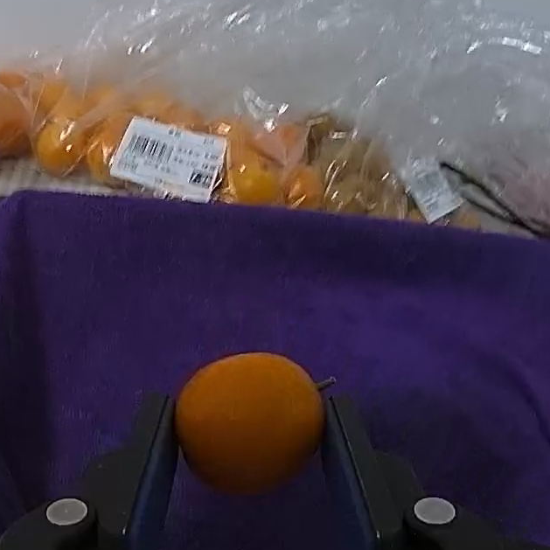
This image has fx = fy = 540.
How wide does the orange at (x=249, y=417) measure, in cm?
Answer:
3.1
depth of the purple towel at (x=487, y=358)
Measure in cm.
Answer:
24.0
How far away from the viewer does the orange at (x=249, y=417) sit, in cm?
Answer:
10.6
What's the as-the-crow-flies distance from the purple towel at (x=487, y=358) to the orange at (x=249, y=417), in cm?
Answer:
17.7
